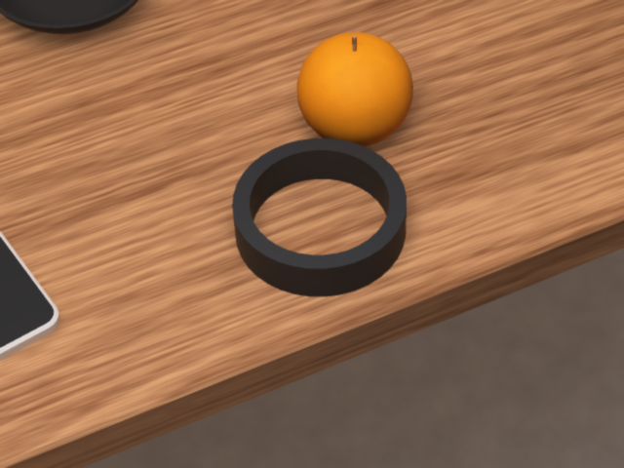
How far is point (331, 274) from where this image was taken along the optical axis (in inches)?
30.52

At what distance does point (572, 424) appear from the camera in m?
1.792

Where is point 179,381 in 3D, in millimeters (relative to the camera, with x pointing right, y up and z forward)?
(-68, -76, 756)

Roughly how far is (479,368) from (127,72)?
3.387 ft

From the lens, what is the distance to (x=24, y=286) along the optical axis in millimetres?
789

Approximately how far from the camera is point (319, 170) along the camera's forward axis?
0.838 metres

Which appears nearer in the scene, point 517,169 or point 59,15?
point 517,169

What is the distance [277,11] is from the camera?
939 millimetres

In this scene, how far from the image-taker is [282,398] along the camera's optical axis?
6.001 feet

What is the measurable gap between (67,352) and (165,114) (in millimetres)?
178

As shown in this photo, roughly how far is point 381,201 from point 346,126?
46 millimetres

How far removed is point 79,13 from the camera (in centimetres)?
93.7

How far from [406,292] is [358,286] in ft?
0.084

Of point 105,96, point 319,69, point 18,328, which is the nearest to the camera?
point 18,328

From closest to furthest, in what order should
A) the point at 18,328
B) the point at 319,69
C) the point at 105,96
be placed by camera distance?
1. the point at 18,328
2. the point at 319,69
3. the point at 105,96

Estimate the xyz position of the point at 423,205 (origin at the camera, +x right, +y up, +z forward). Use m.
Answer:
(0.063, 0.016, 0.829)

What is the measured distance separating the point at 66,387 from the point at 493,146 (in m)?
0.283

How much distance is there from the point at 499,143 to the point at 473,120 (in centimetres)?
2.4

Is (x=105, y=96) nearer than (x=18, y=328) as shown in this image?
No

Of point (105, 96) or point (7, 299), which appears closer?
point (7, 299)

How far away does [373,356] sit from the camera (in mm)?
1866

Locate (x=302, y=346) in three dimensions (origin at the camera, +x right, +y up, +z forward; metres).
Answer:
(-0.005, -0.059, 0.770)

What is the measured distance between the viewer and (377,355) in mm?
1867
